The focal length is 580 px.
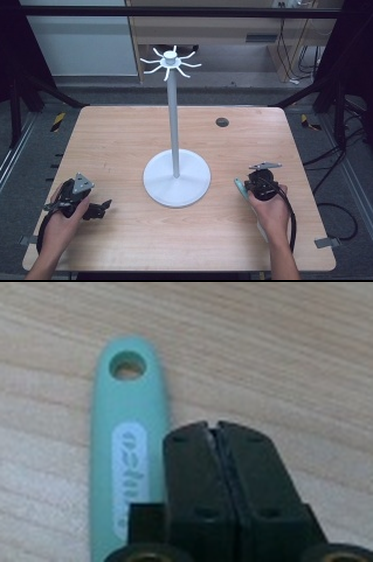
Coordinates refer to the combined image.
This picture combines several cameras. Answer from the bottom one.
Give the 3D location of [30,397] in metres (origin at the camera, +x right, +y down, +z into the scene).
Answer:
(-0.035, -0.005, 0.131)

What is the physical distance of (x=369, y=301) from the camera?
0.142 meters

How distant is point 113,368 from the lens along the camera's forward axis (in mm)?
129

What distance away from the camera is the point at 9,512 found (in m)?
0.120

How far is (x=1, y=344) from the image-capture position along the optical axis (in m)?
0.136

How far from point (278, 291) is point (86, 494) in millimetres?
67

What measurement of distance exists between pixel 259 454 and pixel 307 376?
0.158 ft

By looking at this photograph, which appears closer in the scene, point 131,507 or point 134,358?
point 131,507

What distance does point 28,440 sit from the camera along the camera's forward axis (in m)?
0.127

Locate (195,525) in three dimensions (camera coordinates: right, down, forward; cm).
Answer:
(0.1, 1.4, 7.6)

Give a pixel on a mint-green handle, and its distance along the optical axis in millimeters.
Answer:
[126,448], 116 millimeters

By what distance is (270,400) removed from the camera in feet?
0.431

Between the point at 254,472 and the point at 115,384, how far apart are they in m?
0.048

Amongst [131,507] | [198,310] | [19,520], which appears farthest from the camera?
[198,310]

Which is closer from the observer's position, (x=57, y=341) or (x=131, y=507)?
(x=131, y=507)

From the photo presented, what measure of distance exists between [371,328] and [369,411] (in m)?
0.022

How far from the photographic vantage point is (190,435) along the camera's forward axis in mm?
100

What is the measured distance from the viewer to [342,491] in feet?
0.406
